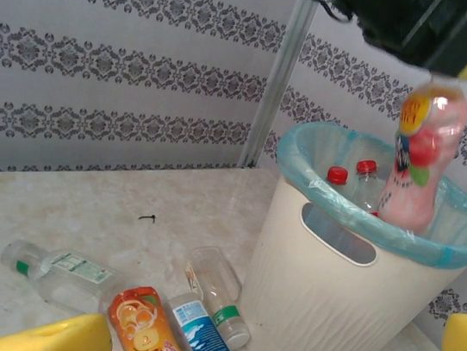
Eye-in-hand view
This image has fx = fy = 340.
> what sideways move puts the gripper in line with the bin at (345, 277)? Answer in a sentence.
To be in line with the bin, the fingertips should slide 2.8 inches to the right.
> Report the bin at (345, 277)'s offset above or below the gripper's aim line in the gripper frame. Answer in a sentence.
The TCP, moving up or down in the gripper's frame to center on the bin at (345, 277), needs to go 5.9 inches down.
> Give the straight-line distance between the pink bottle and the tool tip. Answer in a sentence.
The separation between the fingertips and the pink bottle measures 11.7 inches.
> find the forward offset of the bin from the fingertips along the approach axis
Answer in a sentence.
The bin lies ahead of the gripper tips, along the gripper axis, by 8.4 inches.
